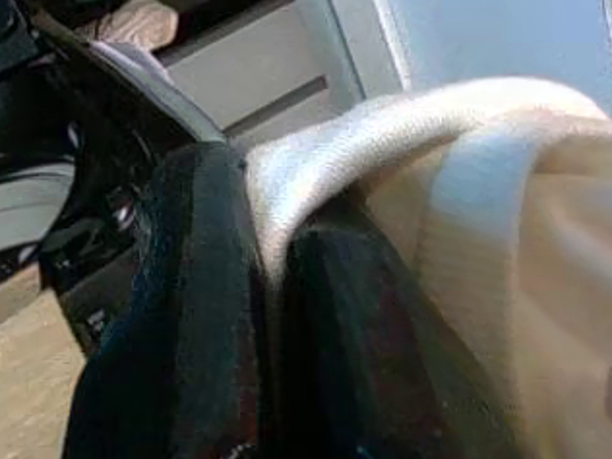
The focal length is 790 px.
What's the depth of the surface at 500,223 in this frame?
approx. 8.5 cm
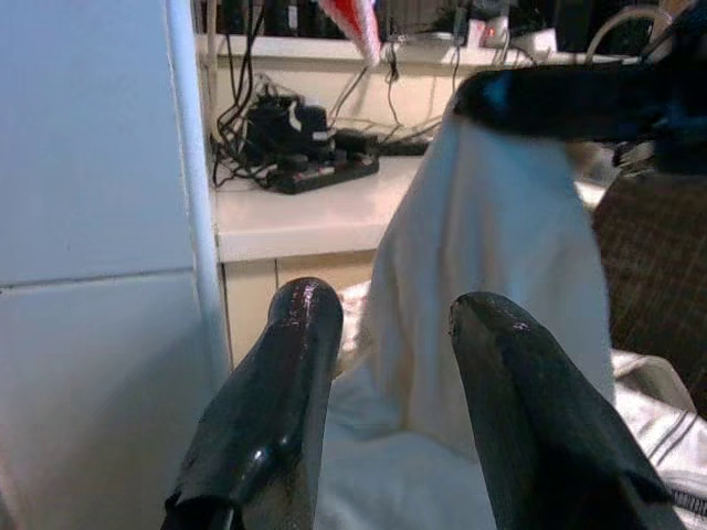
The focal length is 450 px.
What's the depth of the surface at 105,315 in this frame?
approx. 25.8 cm
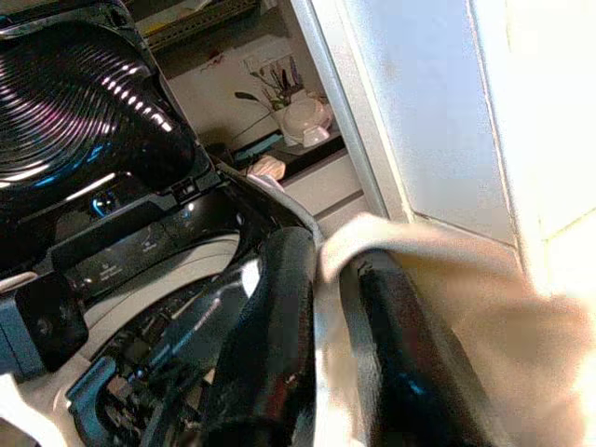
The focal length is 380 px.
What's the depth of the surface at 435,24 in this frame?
approx. 21.6 cm
